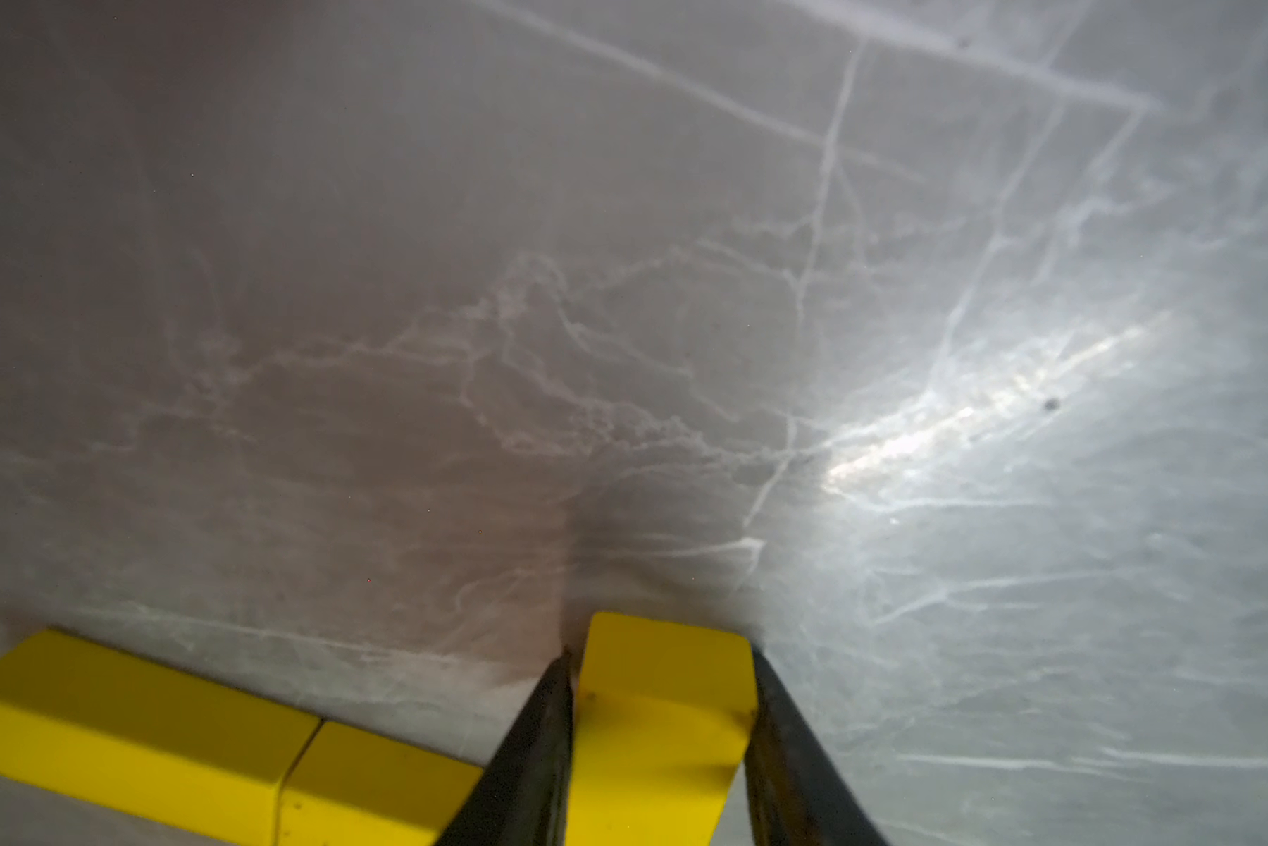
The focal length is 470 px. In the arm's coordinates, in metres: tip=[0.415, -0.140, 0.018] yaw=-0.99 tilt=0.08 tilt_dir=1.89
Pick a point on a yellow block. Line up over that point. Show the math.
Yellow block: pixel (659, 732)
Spot straight below the gripper: (662, 684)
Offset right in the image ≈ 0.001 m
Offset up in the image ≈ 0.003 m
Image right, in the arm's axes = (cos(yaw), sin(yaw)) = (cos(-0.99), sin(-0.99)) = (0.549, -0.836)
Image up, in the arm's axes = (-sin(yaw), cos(yaw)) = (0.836, 0.549)
Move = offset right × image right + offset up × image up = 0.001 × (0.549, -0.836) + 0.003 × (0.836, 0.549) = (0.003, 0.001) m
New position = tip + move = (0.415, -0.140) + (0.003, 0.001) = (0.418, -0.139) m
Length of the move = √(0.003² + 0.001²) = 0.003 m
Already lined up (within 0.02 m)? 0.003 < 0.02, so yes
